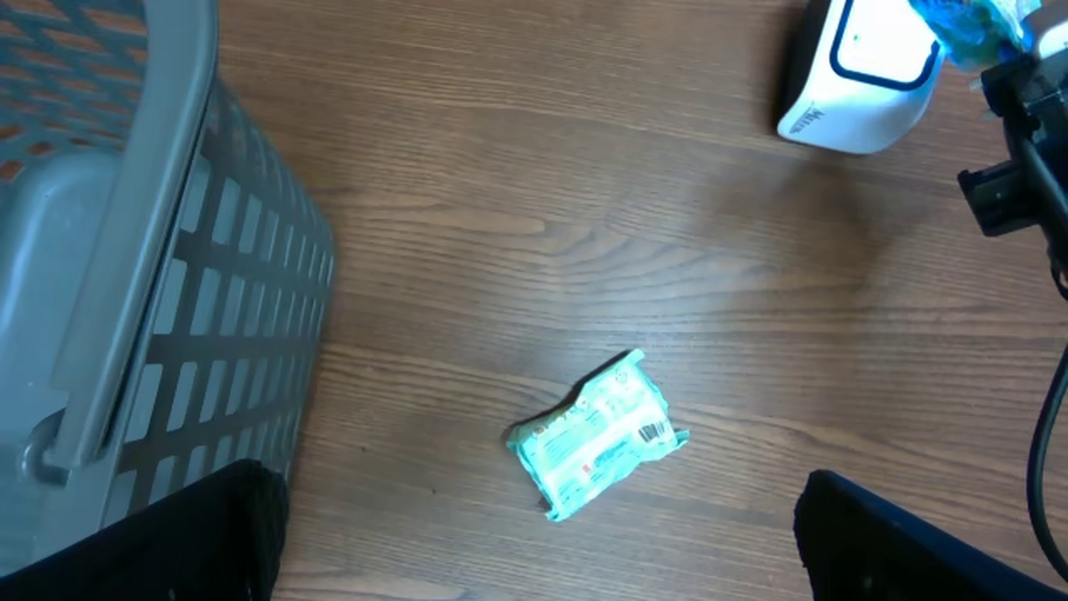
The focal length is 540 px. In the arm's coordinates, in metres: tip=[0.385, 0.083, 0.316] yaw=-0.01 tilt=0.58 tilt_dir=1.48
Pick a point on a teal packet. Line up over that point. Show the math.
Teal packet: pixel (579, 448)
Where the gripper would land: (515, 396)
Gap right in the picture ≈ 0.045 m
Gap up in the picture ≈ -0.035 m
Picture right, in the arm's axes = (cos(yaw), sin(yaw)) = (cos(-0.01), sin(-0.01)) = (1.000, -0.010)
Picture up, in the arm's axes = (-sin(yaw), cos(yaw)) = (0.010, 1.000)
Move = gap right × picture right + gap up × picture up = 0.045 × (1.000, -0.010) + (-0.035) × (0.010, 1.000) = (0.045, -0.035) m
Goal = tip + move = (0.385, 0.083) + (0.045, -0.035) = (0.430, 0.048) m
Length of the move = √(0.045² + (-0.035)²) = 0.057 m
Lined up before moving (within 0.02 m)? 0.057 ≥ 0.02, so no
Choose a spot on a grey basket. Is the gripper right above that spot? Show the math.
Grey basket: pixel (169, 241)
Where the gripper would land: (515, 396)
Gap right in the picture ≈ -0.101 m
Gap up in the picture ≈ 0.057 m
Picture right, in the arm's axes = (cos(yaw), sin(yaw)) = (cos(-0.01), sin(-0.01)) = (1.000, -0.010)
Picture up, in the arm's axes = (-sin(yaw), cos(yaw)) = (0.010, 1.000)
Move = gap right × picture right + gap up × picture up = -0.101 × (1.000, -0.010) + 0.057 × (0.010, 1.000) = (-0.100, 0.058) m
Goal = tip + move = (0.385, 0.083) + (-0.100, 0.058) = (0.285, 0.141) m
Length of the move = √((-0.100)² + 0.058²) = 0.116 m
Lined up (within 0.02 m)? 0.116 ≥ 0.02, so no
